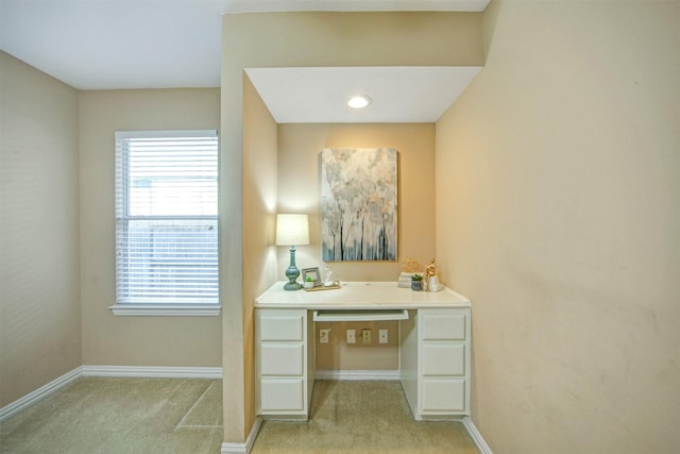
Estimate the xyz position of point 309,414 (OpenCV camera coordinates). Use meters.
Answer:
(-0.22, 1.34, 1.90)

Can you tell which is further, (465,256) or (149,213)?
(149,213)

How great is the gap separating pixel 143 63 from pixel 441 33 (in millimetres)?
2157

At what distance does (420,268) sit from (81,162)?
10.4 feet

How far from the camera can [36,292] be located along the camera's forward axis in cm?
205

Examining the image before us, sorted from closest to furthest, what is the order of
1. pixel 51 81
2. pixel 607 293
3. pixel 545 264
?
pixel 607 293 < pixel 545 264 < pixel 51 81

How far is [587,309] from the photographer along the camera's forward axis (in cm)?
91

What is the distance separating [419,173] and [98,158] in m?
2.89

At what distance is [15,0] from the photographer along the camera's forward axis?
1.50 metres

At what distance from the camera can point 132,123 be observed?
2.39 metres

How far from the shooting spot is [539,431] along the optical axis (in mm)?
1124

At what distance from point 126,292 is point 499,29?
11.0 feet

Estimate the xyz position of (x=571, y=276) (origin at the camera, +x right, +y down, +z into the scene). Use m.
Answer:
(0.85, 0.18, 0.98)

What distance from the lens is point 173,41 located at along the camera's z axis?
1804 mm

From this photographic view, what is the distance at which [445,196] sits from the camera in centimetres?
216

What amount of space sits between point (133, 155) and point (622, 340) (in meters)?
3.30

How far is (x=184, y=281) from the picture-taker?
2381 millimetres

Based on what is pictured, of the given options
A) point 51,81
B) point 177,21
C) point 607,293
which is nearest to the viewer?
point 607,293

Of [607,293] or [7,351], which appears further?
[7,351]

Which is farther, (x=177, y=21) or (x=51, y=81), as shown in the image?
(x=51, y=81)

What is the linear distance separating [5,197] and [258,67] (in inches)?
80.0

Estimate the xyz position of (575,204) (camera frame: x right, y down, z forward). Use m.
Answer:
(0.85, -0.08, 0.95)

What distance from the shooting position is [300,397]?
1716mm
